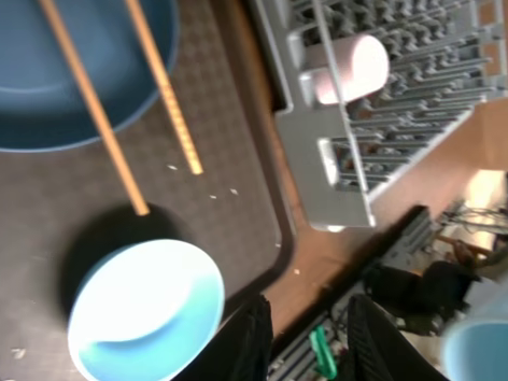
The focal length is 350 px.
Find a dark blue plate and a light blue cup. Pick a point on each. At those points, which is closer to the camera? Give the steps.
Dark blue plate: pixel (24, 113), depth ≈ 24.4 cm
Light blue cup: pixel (147, 307), depth ≈ 31.6 cm
Compare the depths: 24.4 < 31.6
Closer: dark blue plate
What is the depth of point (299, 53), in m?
0.35
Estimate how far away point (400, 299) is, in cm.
46.7
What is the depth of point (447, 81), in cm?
58.9
